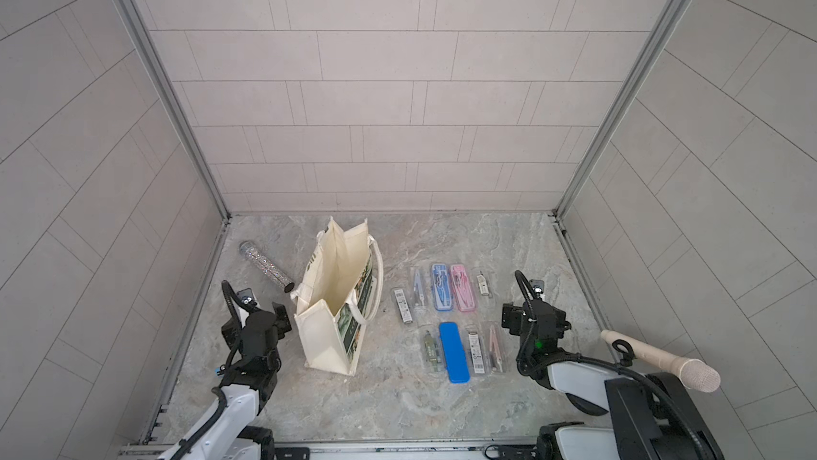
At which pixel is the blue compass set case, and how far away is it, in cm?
(442, 290), 100.5 cm
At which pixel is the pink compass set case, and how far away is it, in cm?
(465, 298), 98.7 cm
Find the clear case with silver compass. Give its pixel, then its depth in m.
(420, 284), 1.016 m
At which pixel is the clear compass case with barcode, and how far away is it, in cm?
(476, 341), 89.9 cm
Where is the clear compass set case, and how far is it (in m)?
(482, 285), 1.006 m
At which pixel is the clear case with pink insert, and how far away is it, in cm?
(496, 358), 87.8 cm
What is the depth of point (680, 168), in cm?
78.5
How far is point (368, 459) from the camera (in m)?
0.753
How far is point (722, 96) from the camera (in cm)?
67.9
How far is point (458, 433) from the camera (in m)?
0.785
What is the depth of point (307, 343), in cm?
76.7
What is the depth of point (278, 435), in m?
0.778
